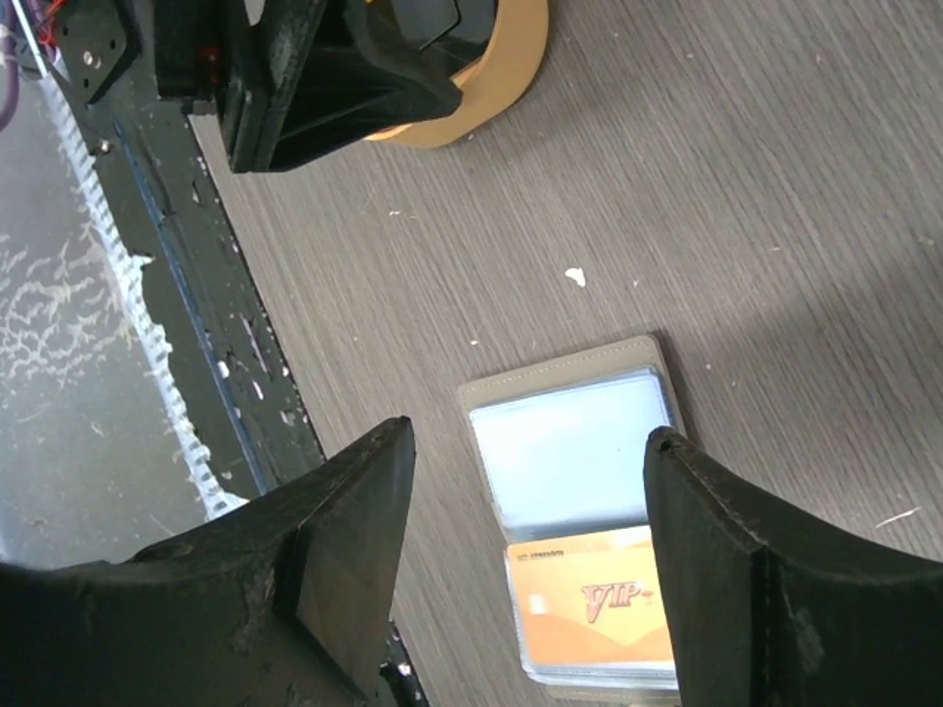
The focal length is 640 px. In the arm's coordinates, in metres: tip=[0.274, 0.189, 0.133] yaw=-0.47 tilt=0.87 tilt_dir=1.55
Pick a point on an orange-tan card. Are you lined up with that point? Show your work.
Orange-tan card: pixel (584, 575)
Going straight down, the gripper lands at: (664, 378)
Offset right in the picture: about -0.033 m
Offset up in the picture: about -0.087 m
Picture right, in the arm's axes = (cos(yaw), sin(yaw)) = (cos(-0.47), sin(-0.47)) = (0.892, -0.453)
Picture up, in the arm's axes = (-sin(yaw), cos(yaw)) = (0.453, 0.892)
Move = offset right * picture right + offset up * picture up = -0.033 * (0.892, -0.453) + (-0.087) * (0.453, 0.892) = (-0.069, -0.063) m
New position = tip + move = (0.274, 0.189) + (-0.069, -0.063) = (0.205, 0.126) m
Length of the move = sqrt((-0.069)^2 + (-0.063)^2) = 0.093 m
Lined up (within 0.02 m)? 0.093 >= 0.02, so no
